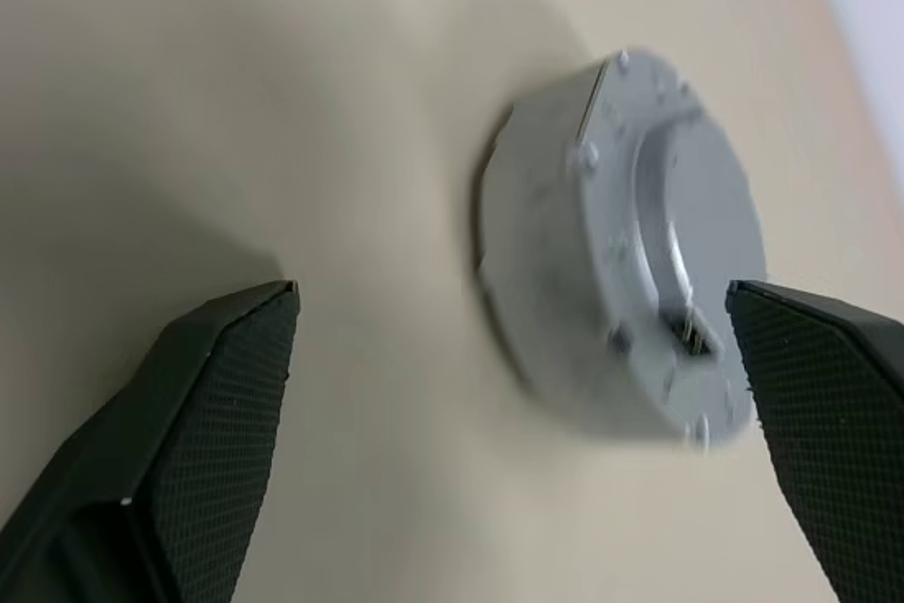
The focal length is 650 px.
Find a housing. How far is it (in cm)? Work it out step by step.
Location: (626, 247)
Endpoints: (620, 51), (620, 437)
Size in the image = 437 - 51 = 386 px
Real size ~ 7.7 cm
Distance from the camera = focal length * real size / size in the image = 650 * 7.7 / 386 = 13.0 cm
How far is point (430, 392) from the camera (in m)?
0.12
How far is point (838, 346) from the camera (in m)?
0.07
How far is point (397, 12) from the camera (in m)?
0.12
